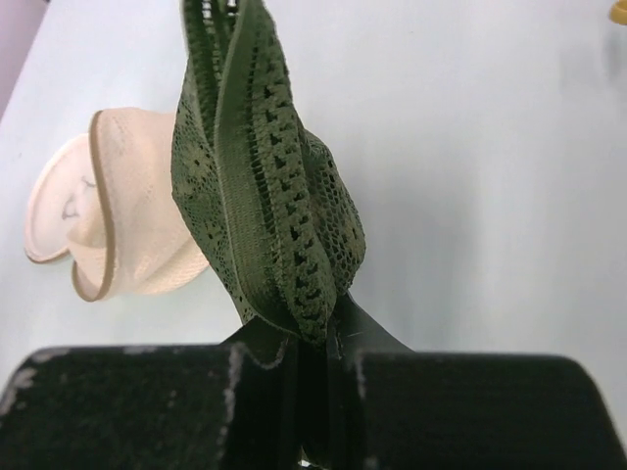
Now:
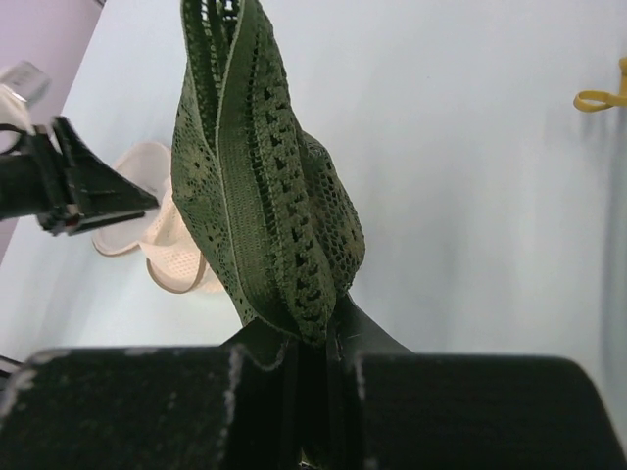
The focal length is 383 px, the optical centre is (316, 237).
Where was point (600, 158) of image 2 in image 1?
out of view
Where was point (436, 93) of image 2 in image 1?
[426, 47]
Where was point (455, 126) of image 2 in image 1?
[452, 81]
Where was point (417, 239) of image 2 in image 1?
[418, 216]
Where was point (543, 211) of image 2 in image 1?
[573, 166]
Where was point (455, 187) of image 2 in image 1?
[459, 150]
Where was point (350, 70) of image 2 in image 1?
[324, 35]
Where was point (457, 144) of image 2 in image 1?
[456, 100]
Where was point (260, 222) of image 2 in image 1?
moved
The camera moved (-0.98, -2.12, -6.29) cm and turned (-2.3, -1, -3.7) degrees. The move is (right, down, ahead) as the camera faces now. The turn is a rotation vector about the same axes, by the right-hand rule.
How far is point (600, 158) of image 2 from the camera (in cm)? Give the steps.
Same point in image 1: out of view, so can't triangulate
Estimated depth ~ 27.6 cm
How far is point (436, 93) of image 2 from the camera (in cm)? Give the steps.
Same point in image 1: (426, 47)
Lens distortion: small
Without the rotation = (426, 47) rotated by (2.3, 1, 3.7) degrees = (449, 34)
Parallax in y = 34 - 93 = -59 px
Pixels from centre = 34 - 237 = -203 px
Depth = (focal length * move down - pixels from centre * move ahead) / parallax = (383 * (-2.12) - (-203) * (-6.29)) / (-59) = (-811.96 - 1276.87) / (-59) = -2088.83 / (-59) = 35.4 cm
